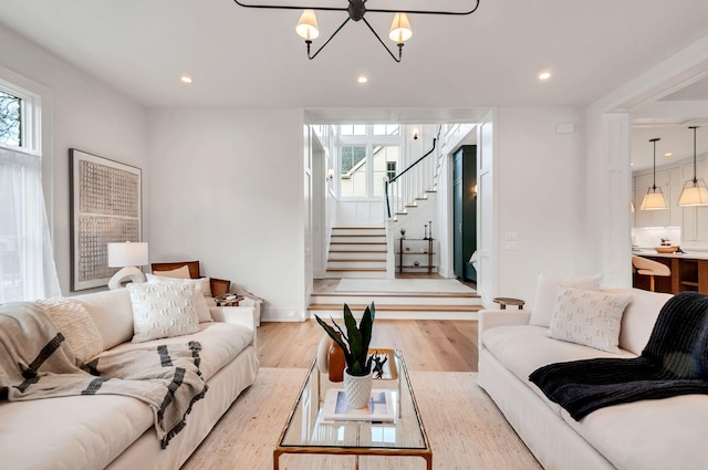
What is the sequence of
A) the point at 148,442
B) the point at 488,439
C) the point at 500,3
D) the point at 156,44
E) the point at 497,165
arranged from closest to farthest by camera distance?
1. the point at 148,442
2. the point at 488,439
3. the point at 500,3
4. the point at 156,44
5. the point at 497,165

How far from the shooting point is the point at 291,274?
465 cm

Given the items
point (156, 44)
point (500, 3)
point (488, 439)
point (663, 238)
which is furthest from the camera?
point (663, 238)

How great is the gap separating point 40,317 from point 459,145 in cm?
615

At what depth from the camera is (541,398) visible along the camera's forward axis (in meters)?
1.83

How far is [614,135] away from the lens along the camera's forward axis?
4223mm

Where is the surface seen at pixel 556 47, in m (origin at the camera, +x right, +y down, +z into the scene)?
(1.76, -1.63, 3.05)

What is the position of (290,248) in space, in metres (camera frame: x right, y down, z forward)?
(-0.84, 0.18, 4.65)

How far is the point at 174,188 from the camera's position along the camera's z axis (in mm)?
4656

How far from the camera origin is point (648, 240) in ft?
26.9

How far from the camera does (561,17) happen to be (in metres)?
2.64

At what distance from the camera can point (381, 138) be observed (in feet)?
31.5

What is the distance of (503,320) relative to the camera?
2.75 m

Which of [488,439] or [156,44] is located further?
[156,44]

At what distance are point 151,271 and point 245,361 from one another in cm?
261

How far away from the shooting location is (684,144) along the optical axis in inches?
243

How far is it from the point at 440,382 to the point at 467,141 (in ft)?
14.7

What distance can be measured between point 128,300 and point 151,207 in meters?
2.59

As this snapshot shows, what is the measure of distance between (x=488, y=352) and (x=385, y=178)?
6106mm

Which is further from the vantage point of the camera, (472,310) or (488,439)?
(472,310)

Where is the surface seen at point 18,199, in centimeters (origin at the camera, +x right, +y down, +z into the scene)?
(-270, -29, 283)

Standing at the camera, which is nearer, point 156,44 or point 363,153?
point 156,44

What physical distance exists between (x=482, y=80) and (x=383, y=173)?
5941 millimetres
